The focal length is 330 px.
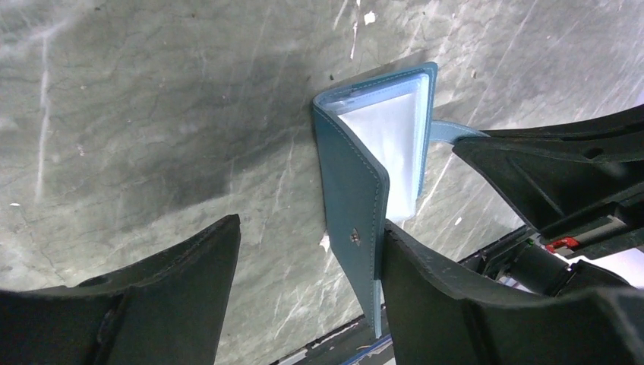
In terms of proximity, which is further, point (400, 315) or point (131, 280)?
point (400, 315)

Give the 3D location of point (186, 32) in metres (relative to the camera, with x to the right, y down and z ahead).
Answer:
(-0.051, -0.058, 0.123)

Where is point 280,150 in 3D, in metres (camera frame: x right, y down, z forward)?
(-0.021, -0.018, 0.173)

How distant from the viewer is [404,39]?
0.186m

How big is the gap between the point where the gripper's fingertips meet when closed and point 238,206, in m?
0.046

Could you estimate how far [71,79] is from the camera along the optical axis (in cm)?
11.1

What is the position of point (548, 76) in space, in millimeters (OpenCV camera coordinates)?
(215, -102, 307)

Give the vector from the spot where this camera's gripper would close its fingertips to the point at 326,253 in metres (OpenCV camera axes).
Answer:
(0.010, 0.033, 0.090)

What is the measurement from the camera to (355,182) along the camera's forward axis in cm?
14.6

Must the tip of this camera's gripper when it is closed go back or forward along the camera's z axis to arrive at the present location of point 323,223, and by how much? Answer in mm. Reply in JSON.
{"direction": "forward", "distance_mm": 72}

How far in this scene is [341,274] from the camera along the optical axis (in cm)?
26.3

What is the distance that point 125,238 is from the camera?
14.7 centimetres

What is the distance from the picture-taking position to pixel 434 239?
1.077 ft

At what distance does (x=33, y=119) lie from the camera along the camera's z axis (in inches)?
4.32

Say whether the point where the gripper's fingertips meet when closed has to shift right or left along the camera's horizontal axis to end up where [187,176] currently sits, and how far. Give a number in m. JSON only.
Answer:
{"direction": "left", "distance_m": 0.055}

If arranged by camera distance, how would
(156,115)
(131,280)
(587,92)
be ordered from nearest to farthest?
(131,280) < (156,115) < (587,92)

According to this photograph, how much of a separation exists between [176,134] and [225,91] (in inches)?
1.10

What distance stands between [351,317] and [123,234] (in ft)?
0.731

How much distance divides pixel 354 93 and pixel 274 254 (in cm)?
10.9

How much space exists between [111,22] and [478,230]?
0.395 m

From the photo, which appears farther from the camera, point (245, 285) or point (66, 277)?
point (245, 285)

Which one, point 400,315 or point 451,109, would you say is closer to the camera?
point 400,315

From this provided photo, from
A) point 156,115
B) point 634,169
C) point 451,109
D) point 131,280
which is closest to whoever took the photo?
point 131,280

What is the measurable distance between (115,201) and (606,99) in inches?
22.16

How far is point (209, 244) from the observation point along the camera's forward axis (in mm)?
107

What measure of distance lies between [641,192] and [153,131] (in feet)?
0.783

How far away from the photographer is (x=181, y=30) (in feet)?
0.400
